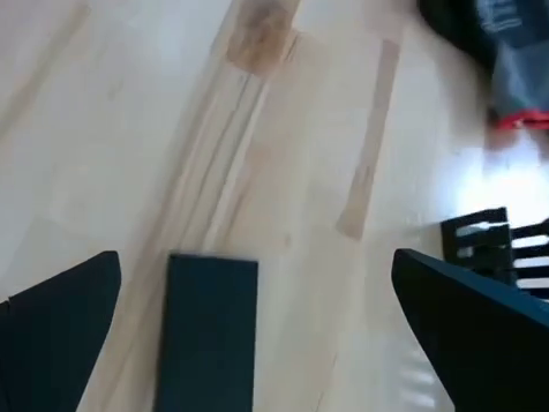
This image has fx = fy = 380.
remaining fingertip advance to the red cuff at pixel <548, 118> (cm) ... 21.2
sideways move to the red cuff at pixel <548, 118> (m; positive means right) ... 0.243
